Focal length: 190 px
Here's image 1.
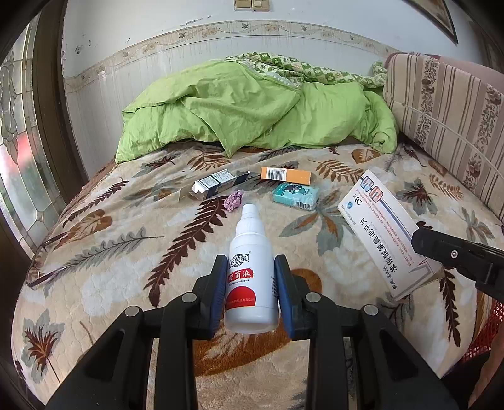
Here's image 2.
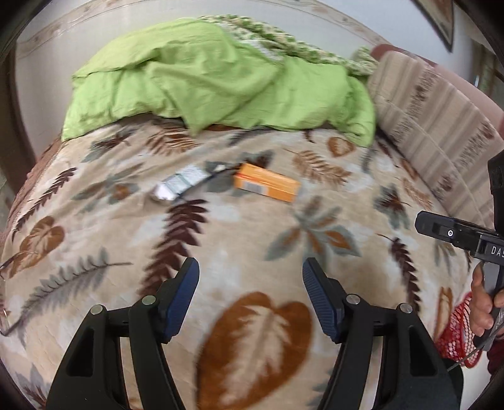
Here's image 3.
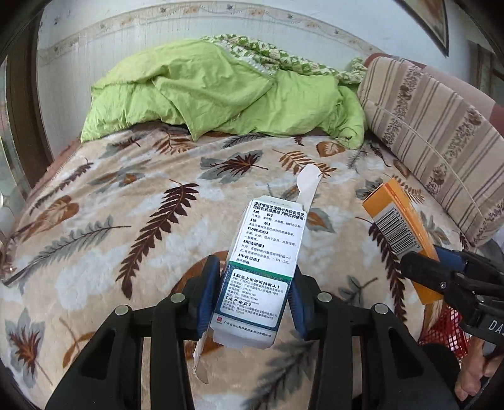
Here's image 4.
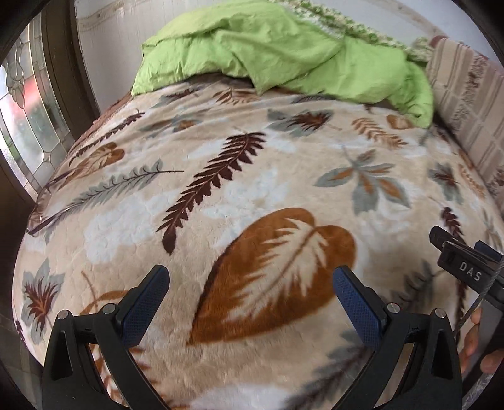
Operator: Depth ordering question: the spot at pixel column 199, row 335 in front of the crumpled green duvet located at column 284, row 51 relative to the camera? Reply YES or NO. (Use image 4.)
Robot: YES.
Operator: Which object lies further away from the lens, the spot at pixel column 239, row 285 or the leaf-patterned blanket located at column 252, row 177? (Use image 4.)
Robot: The leaf-patterned blanket located at column 252, row 177 lies farther out.
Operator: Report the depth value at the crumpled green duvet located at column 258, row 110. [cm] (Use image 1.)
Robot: Roughly 52.7 cm from the viewpoint.
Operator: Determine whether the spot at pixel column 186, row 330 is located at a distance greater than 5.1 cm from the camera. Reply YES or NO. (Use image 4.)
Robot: YES.
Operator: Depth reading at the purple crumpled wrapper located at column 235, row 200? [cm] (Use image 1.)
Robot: About 31.7 cm from the camera.
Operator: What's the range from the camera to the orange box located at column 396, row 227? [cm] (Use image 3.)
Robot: I'd say 10.8 cm.
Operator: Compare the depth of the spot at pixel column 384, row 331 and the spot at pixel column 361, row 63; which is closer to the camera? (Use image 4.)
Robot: the spot at pixel column 384, row 331
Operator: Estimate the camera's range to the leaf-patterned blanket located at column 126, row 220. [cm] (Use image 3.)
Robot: 26.5 cm, roughly.
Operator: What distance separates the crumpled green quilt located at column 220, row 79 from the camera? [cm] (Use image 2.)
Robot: Looks like 39.5 cm.
